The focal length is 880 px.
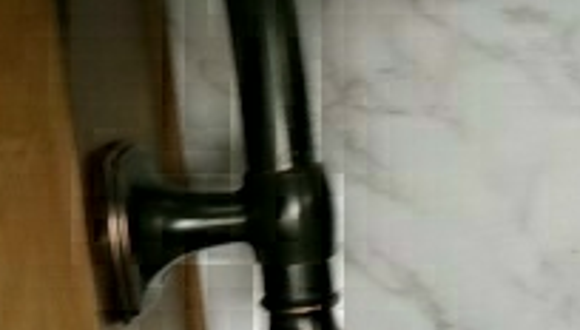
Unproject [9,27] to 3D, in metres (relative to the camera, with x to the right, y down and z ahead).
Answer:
(-0.069, -0.034, 0.212)

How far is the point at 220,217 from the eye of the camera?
0.843 feet

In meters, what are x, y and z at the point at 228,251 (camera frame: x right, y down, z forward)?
(-0.024, 0.034, 0.343)

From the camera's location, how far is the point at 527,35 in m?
0.325

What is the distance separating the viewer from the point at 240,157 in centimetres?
34.0

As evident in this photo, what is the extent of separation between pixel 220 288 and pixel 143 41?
0.102m

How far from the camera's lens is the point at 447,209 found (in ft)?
1.101

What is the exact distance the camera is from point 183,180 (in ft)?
1.104

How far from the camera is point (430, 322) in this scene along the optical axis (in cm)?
34.1

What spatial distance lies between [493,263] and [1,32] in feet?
0.670

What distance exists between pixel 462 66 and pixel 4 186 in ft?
0.592

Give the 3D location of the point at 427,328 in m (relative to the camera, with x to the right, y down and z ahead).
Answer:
(0.052, 0.062, 0.341)

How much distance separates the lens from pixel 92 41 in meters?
0.249

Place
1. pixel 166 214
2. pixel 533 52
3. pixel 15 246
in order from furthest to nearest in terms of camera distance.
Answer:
pixel 533 52 → pixel 166 214 → pixel 15 246

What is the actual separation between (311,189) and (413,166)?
0.294 ft

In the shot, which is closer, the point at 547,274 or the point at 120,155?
the point at 120,155

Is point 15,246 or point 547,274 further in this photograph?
point 547,274

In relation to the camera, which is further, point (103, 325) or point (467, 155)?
point (467, 155)

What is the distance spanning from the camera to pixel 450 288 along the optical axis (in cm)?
33.9

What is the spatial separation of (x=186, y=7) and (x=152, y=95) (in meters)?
0.043

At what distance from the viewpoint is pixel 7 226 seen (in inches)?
8.61

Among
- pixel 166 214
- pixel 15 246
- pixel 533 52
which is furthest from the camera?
pixel 533 52

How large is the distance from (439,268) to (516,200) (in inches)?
1.51
